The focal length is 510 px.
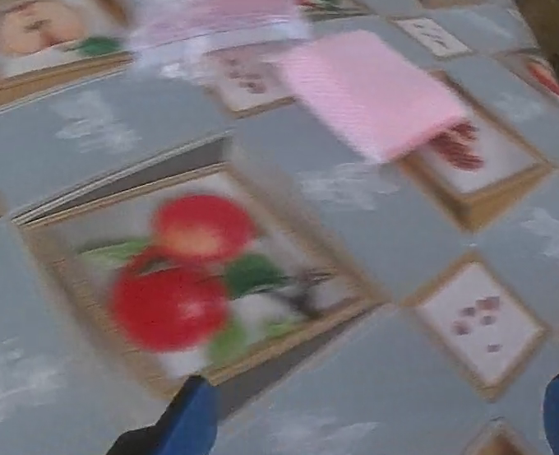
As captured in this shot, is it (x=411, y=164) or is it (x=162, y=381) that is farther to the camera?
(x=411, y=164)

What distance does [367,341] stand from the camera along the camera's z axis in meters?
0.22

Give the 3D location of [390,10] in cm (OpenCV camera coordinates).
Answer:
(9.5, -20.4, 43.4)

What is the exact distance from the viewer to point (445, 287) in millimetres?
253

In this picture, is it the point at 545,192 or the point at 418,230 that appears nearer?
the point at 418,230

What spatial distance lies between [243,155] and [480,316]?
153mm

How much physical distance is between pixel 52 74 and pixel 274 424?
0.768 feet

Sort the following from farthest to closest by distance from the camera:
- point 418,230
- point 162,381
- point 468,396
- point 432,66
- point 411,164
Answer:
point 432,66, point 411,164, point 418,230, point 468,396, point 162,381

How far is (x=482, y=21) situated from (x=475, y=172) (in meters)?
0.26

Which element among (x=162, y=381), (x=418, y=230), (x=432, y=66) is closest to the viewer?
(x=162, y=381)

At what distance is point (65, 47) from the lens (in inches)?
11.52

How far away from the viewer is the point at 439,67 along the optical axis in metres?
0.39

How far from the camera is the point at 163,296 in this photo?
21.3 cm

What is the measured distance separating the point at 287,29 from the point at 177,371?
7.78 inches

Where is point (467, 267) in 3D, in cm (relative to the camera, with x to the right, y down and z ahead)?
(10.3, 2.2, 26.4)

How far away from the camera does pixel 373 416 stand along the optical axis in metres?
0.20

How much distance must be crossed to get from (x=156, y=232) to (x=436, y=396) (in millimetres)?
149

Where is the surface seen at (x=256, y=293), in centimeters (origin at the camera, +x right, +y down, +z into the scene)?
(-1.0, 2.9, 22.6)

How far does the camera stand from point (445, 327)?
0.24 metres

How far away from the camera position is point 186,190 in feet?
0.82

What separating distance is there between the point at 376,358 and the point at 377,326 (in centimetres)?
1.7

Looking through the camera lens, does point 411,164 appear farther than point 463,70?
No

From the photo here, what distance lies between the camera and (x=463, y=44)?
433mm
